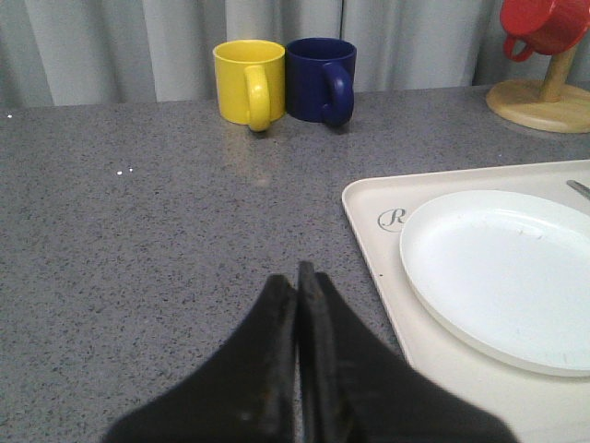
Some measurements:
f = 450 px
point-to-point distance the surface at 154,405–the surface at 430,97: 63.9 cm
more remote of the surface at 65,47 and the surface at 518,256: The surface at 65,47
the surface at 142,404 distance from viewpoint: 26.7 cm
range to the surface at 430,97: 64.0 cm
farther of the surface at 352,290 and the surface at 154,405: The surface at 352,290
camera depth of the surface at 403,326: 31.5 cm
